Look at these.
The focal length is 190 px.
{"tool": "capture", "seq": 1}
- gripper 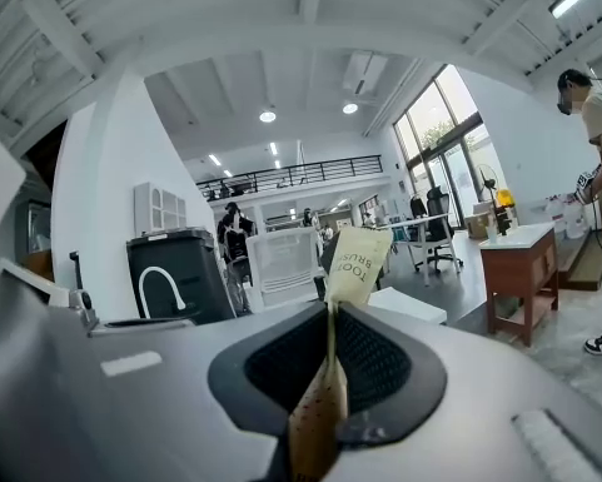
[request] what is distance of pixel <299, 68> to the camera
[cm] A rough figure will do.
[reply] approximately 389 cm
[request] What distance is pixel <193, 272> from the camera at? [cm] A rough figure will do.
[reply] approximately 119 cm
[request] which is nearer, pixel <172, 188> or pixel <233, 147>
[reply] pixel <172, 188>
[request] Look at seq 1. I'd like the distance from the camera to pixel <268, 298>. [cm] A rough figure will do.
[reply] approximately 120 cm
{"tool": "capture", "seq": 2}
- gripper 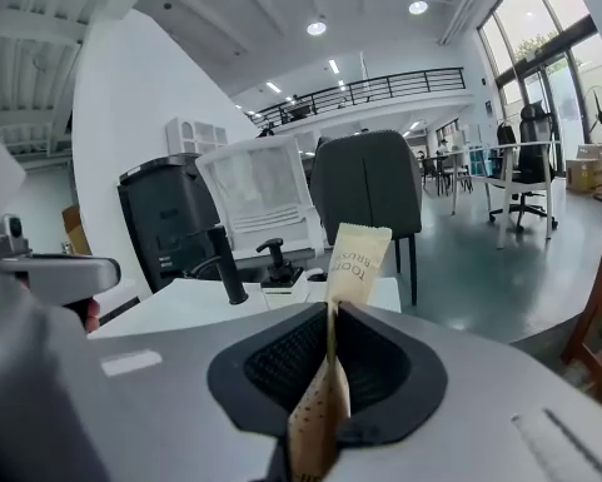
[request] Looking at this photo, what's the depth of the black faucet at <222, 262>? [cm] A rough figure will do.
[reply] approximately 41 cm
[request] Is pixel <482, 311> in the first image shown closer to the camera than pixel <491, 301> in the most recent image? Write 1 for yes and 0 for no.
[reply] 0
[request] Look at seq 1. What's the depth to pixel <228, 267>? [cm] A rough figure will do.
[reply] approximately 244 cm
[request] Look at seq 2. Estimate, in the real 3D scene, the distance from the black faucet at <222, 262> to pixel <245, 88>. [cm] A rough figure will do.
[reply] approximately 707 cm
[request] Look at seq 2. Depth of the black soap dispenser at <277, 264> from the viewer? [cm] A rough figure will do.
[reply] approximately 36 cm
